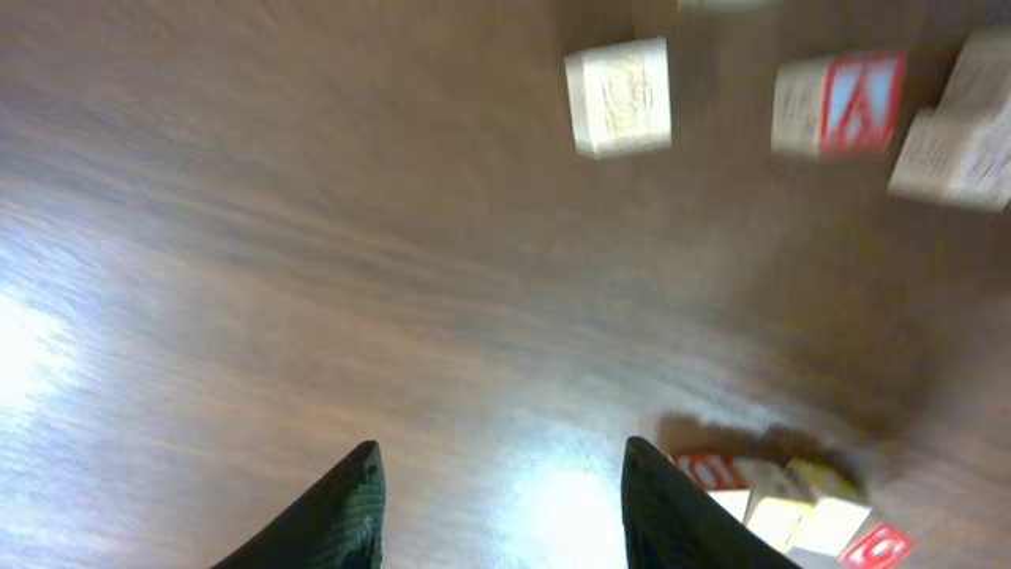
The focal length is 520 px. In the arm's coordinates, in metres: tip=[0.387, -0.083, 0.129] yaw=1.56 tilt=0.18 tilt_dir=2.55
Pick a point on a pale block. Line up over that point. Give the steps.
Pale block: pixel (953, 171)
Spot straight below the gripper: (475, 267)
Gap right in the image: about 0.189 m
Gap up in the image: about 0.045 m
Image right, in the arm's axes = (cos(yaw), sin(yaw)) = (cos(1.56), sin(1.56)) = (0.011, 1.000)
Image up, in the arm's axes = (-sin(yaw), cos(yaw)) = (-1.000, 0.011)
Move = gap right * image right + gap up * image up = 0.189 * (0.011, 1.000) + 0.045 * (-1.000, 0.011) = (-0.043, 0.189) m
Target = tip + move = (0.387, -0.083) + (-0.043, 0.189) = (0.344, 0.106) m
Length of the move = sqrt((-0.043)^2 + 0.189^2) = 0.194 m
Lined up to begin with (within 0.02 m)? 0.194 >= 0.02, so no
